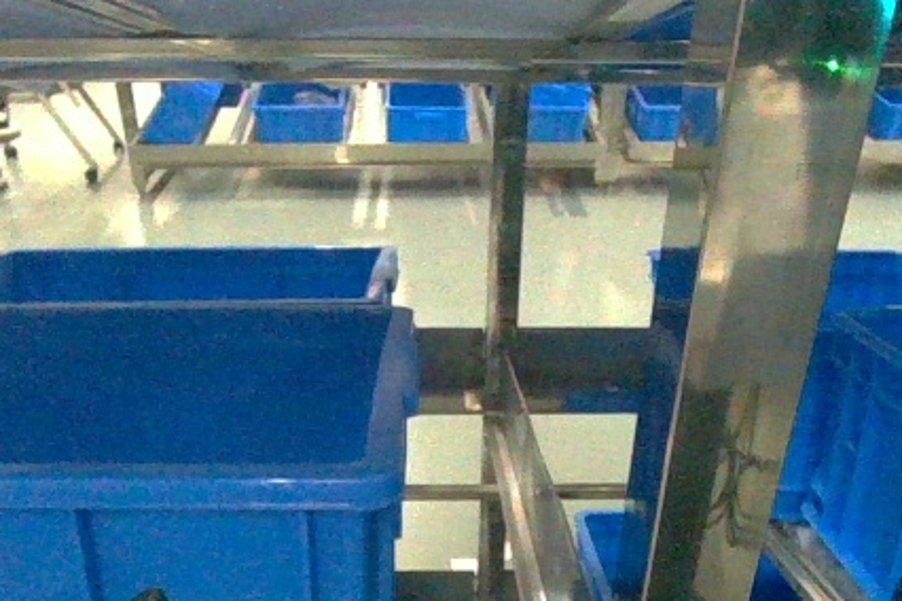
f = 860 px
end effector tip to the blue box seen at (x=22, y=534) distance: 34.6 centimetres
